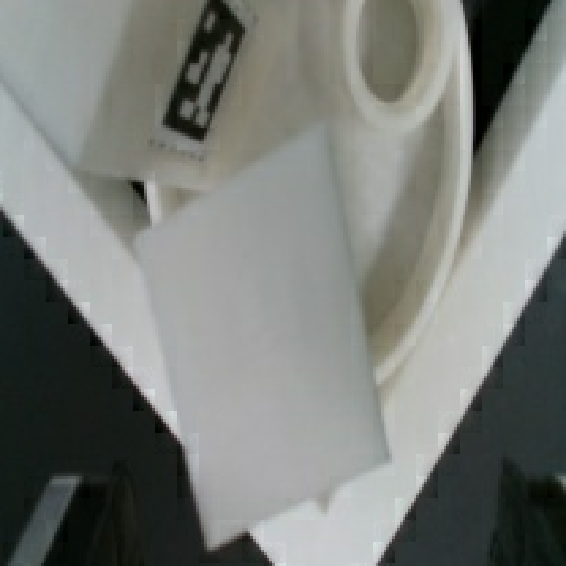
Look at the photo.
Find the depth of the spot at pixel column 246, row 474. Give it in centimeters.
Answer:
7.9 cm
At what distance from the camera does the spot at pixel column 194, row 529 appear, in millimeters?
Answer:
187 mm
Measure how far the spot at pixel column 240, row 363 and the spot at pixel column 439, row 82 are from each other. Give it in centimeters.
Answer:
8.4 cm
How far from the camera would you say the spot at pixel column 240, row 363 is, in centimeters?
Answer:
7.6 cm
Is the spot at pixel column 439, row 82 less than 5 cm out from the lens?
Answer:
no
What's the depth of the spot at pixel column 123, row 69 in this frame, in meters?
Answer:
0.076 m
